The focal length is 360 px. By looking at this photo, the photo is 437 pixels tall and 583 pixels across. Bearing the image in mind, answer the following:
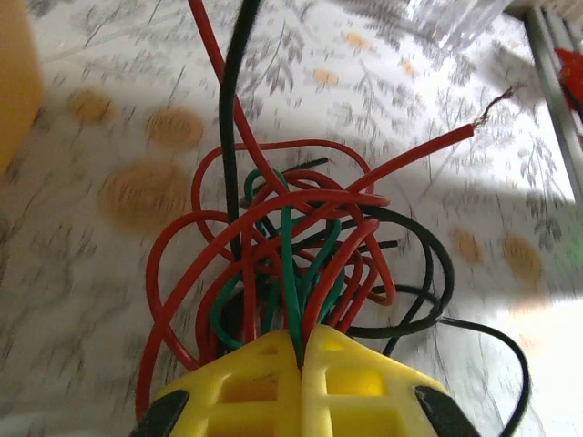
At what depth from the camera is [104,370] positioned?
0.116 meters

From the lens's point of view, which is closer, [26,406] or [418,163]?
[26,406]

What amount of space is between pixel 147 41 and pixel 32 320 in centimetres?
15.4

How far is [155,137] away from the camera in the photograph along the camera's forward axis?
0.545 feet

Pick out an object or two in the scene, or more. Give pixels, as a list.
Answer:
- cables [291, 246]

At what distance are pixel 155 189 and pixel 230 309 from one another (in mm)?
69

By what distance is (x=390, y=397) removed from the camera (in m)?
0.060

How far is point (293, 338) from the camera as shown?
83 mm

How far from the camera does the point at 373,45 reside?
26.3 cm

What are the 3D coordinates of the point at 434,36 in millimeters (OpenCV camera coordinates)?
(118, -154, 296)

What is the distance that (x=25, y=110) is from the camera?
0.442 ft

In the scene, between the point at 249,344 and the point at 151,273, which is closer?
the point at 249,344

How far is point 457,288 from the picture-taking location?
0.581 feet

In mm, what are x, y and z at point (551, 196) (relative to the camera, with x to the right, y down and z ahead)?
(175, -16, 239)

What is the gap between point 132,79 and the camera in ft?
0.587

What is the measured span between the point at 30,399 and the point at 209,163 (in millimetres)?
104

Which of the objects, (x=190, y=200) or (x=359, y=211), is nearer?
(x=359, y=211)

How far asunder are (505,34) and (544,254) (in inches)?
10.04
